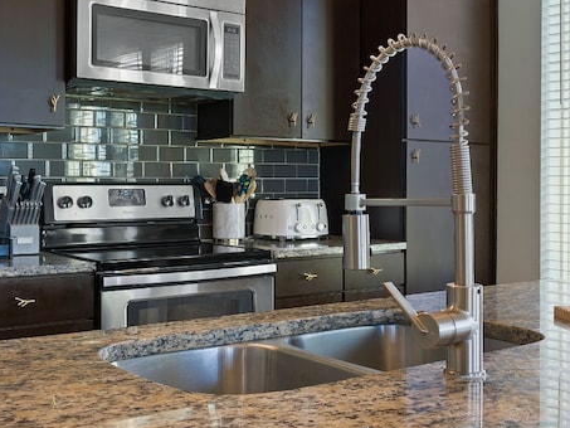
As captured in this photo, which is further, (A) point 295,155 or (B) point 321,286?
(A) point 295,155

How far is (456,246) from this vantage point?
1194 millimetres

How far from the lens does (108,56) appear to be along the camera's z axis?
2978 mm

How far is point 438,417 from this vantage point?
967 millimetres

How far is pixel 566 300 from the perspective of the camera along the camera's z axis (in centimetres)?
199

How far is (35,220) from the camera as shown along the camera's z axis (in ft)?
9.76

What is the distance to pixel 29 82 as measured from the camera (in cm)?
285

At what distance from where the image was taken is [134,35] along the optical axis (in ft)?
9.99

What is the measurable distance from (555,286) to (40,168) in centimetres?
212

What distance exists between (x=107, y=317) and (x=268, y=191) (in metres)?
1.48

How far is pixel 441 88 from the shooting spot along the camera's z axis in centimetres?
385

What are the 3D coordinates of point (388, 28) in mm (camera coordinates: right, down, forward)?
(510, -919, 3773)

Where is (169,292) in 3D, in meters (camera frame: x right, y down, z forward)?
(-0.44, 0.30, 2.87)

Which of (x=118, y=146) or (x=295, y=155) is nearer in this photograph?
(x=118, y=146)

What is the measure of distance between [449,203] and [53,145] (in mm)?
2423

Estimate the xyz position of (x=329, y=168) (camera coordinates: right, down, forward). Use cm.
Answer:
(24, -25, 416)

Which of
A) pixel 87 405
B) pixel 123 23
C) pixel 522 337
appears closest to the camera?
pixel 87 405

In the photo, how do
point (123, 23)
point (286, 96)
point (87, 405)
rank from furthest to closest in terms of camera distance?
point (286, 96)
point (123, 23)
point (87, 405)

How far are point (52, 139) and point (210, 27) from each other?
839 mm

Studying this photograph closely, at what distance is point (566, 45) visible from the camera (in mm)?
3810

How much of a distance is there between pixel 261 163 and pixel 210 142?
353 millimetres

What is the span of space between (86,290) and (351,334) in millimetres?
1297

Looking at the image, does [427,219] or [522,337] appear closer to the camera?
[522,337]
